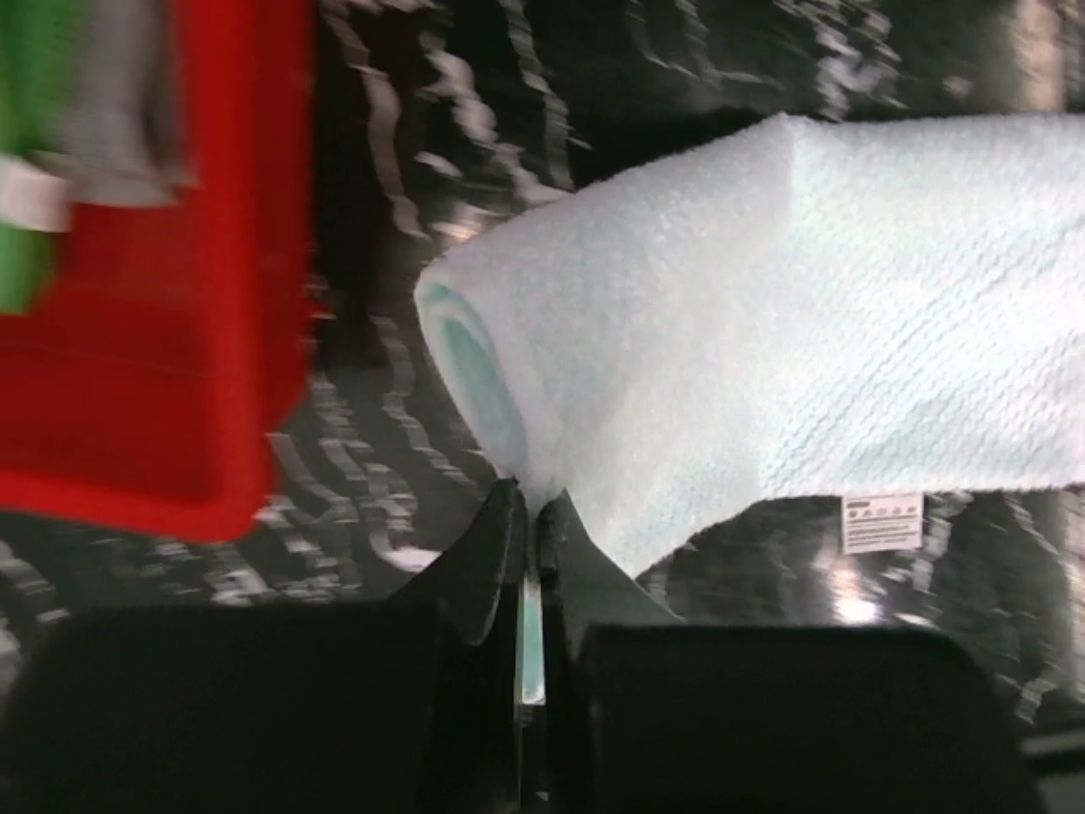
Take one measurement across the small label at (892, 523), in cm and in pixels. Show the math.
Physical span ≈ 3.3 cm
Edge pixels: (841, 525), (922, 522)
Span in the image = sqrt((922 - 841)^2 + (525 - 522)^2) = 81 px
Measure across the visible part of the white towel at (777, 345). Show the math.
Physical span ≈ 11.9 cm
Edge pixels: (734, 135), (808, 494)
Span in the image = sqrt((808 - 734)^2 + (494 - 135)^2) = 367 px
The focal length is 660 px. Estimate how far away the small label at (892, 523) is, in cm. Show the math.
Depth = focal length * physical span / span in the image = 660 * 3.3 / 81 = 26.9 cm
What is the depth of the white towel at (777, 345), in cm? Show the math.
Depth = focal length * physical span / span in the image = 660 * 11.9 / 367 = 21.4 cm
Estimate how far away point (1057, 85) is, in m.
0.200
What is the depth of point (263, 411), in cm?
18.9
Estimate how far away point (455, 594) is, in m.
0.082
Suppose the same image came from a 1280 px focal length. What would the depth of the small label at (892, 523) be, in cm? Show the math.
Depth = focal length * physical span / span in the image = 1280 * 3.3 / 81 = 52.1 cm
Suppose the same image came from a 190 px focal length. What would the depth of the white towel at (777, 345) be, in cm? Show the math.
Depth = focal length * physical span / span in the image = 190 * 11.9 / 367 = 6.2 cm
